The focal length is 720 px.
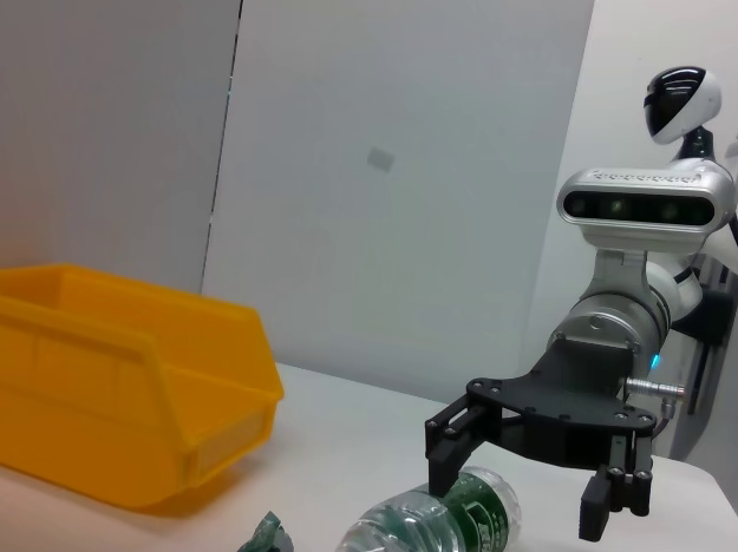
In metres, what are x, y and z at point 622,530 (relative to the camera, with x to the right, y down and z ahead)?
(0.198, 0.199, 0.570)

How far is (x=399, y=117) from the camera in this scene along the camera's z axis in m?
0.831

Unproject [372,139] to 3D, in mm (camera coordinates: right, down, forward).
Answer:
(4, -159, 840)

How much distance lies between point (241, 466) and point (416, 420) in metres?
0.236

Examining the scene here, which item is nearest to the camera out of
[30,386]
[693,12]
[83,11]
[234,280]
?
[30,386]

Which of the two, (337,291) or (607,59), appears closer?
(337,291)

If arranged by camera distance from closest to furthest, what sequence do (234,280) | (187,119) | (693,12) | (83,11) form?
(83,11), (187,119), (234,280), (693,12)

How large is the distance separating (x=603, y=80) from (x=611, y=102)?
7.4cm

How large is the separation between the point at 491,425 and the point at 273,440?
272mm

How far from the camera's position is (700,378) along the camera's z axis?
2.030 metres

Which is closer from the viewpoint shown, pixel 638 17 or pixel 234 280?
pixel 234 280

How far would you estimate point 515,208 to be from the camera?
0.820 metres

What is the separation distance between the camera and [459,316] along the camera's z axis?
0.844 meters

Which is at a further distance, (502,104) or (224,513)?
(502,104)

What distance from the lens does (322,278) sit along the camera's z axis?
868 millimetres

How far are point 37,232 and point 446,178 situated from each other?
0.441m

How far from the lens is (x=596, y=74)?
2.415 m

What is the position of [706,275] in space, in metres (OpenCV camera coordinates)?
(0.925, -0.002, 2.003)

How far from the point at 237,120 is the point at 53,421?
1.608ft

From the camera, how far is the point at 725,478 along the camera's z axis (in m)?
2.013

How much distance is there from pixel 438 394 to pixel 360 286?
0.159 meters

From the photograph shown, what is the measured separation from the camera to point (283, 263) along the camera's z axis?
875mm

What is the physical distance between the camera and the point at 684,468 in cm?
73.6
